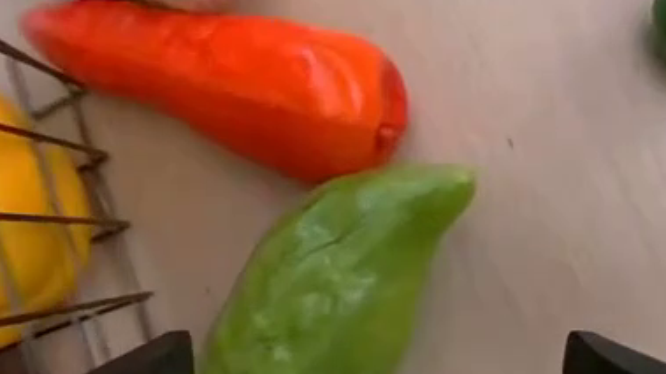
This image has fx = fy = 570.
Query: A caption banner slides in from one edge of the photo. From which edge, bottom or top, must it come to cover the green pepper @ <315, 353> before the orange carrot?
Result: Bottom
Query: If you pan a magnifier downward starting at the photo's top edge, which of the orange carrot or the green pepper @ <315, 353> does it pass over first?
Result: The orange carrot
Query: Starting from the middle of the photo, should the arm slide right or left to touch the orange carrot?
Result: Left
